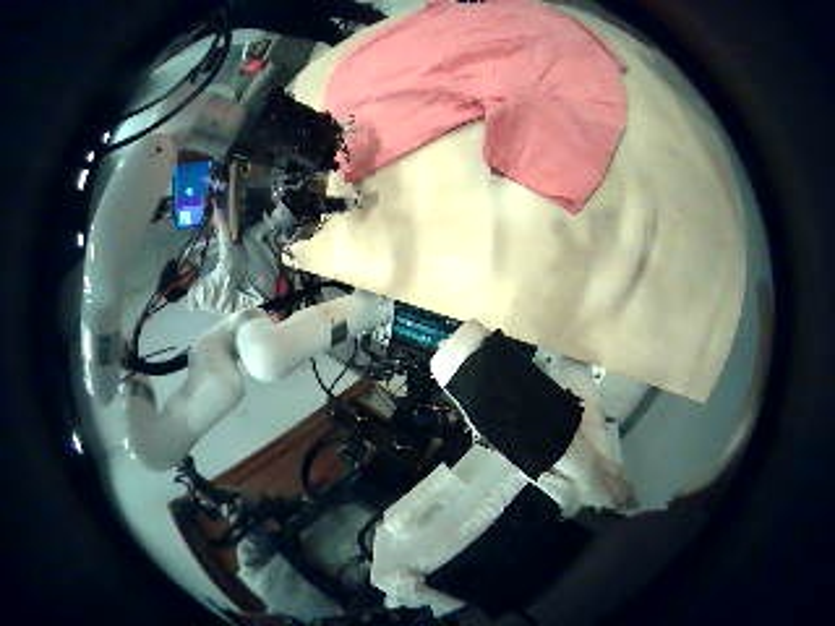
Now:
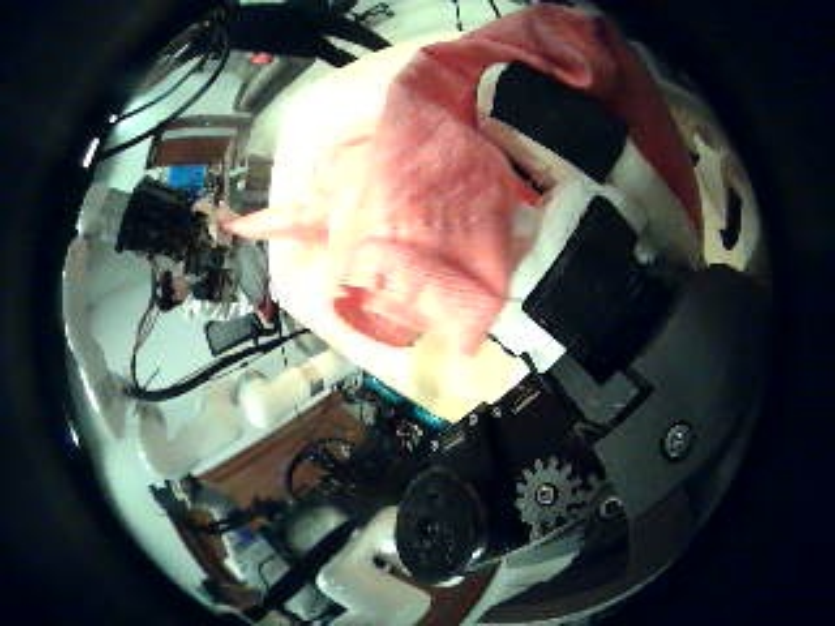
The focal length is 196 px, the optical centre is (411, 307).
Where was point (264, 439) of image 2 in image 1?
[286, 434]
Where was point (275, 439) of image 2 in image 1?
[298, 434]
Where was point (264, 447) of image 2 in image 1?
[287, 443]
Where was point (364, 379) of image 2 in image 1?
[394, 328]
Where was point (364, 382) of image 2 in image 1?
[393, 332]
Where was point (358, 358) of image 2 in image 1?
[394, 287]
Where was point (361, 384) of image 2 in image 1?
[390, 337]
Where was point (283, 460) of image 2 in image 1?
[303, 458]
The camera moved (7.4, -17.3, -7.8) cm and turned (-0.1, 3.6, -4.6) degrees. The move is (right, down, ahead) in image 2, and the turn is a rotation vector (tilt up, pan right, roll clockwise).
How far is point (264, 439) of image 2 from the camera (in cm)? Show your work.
In image 1: (286, 434)
Lens distortion: too large to triangulate
Depth ~ 111.8 cm
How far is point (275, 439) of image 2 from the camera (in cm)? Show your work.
In image 1: (298, 434)
Lens distortion: too large to triangulate
Depth ~ 116.4 cm
